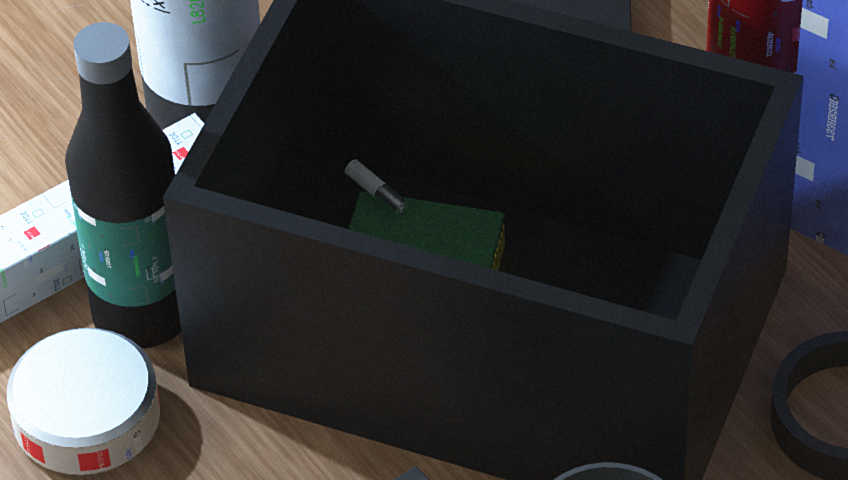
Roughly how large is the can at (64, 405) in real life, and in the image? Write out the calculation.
Actual size ≈ 8.3 cm
Opposite edges: (11, 416), (156, 387)
Apparent size = sqrt((156 - 11)^2 + (416 - 387)^2) = 148 px
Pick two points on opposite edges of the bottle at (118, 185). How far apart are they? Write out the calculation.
Actual size ≈ 5.7 cm
Opposite edges: (71, 193), (173, 176)
Apparent size = sqrt((173 - 71)^2 + (193 - 176)^2) = 103 px
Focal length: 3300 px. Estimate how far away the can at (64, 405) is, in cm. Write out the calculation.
Distance = focal length * actual size / apparent size = 3300 * 8.3 / 148 = 185.1 cm
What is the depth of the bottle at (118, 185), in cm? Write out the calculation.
Distance = focal length * actual size / apparent size = 3300 * 5.7 / 103 = 182.6 cm
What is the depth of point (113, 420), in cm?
185.8
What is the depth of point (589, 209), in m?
1.964
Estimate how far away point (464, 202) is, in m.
1.995
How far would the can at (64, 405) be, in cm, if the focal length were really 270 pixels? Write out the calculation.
Distance = focal length * actual size / apparent size = 270 * 8.3 / 148 = 15.1 cm
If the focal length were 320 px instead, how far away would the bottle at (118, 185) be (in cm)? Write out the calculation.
Distance = focal length * actual size / apparent size = 320 * 5.7 / 103 = 17.7 cm
